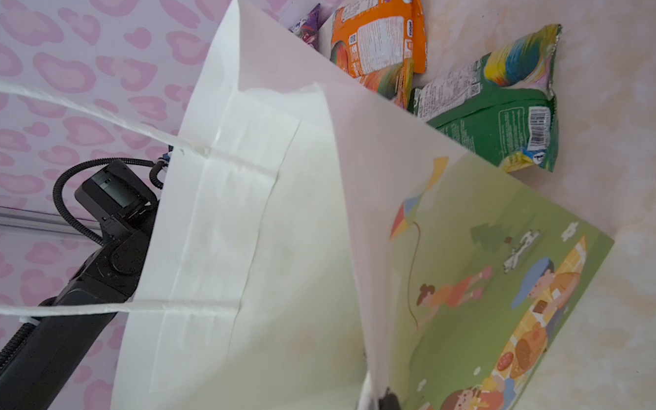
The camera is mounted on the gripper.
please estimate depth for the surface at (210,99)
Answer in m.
0.167 meters
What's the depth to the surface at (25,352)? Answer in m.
0.379 meters
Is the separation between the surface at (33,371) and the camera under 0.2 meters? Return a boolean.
false
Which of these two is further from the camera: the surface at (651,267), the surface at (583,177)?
the surface at (583,177)
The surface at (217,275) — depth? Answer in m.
0.194 meters
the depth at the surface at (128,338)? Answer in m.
0.192 meters
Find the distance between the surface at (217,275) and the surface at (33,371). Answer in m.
0.325 meters
